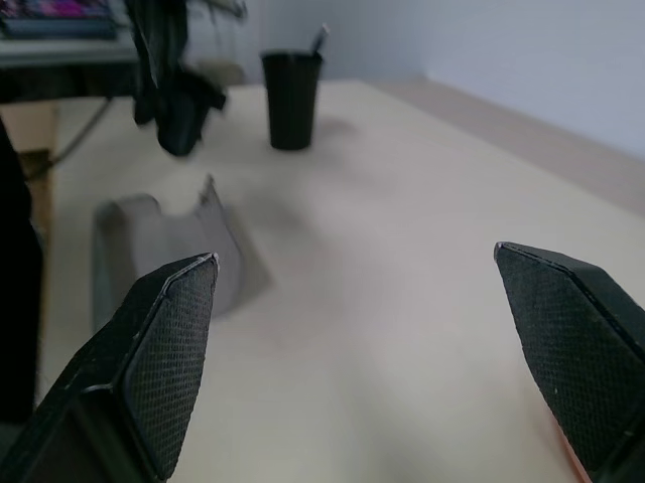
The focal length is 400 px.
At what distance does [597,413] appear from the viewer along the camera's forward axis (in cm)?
6.5

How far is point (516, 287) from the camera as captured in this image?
91 millimetres

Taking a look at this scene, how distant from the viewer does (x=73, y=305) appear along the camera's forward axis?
0.963ft

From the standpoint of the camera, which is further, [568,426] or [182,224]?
[182,224]

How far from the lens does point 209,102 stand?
0.291m

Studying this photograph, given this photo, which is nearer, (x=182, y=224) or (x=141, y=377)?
(x=141, y=377)

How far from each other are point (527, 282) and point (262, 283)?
0.827 ft

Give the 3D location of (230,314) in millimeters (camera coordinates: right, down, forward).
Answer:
(-66, 55, 290)

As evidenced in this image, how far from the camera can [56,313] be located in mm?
286

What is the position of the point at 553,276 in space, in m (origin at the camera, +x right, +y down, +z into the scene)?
(0.045, 0.007, 0.076)

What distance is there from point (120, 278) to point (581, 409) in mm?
308

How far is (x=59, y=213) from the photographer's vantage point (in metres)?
0.389

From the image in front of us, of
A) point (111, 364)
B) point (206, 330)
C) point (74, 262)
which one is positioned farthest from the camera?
point (74, 262)

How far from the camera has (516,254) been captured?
0.297 feet

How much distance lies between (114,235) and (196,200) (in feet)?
0.314

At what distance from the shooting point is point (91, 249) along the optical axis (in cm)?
34.6

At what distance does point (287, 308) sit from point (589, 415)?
0.243 m

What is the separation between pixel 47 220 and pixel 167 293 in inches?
15.47

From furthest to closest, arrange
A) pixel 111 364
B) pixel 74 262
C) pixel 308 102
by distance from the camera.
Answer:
pixel 308 102 > pixel 74 262 > pixel 111 364

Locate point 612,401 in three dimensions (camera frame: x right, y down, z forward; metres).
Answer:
(0.046, 0.026, 0.062)

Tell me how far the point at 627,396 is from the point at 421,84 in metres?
0.934

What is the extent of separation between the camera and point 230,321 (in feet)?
0.933

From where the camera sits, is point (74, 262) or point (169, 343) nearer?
point (169, 343)
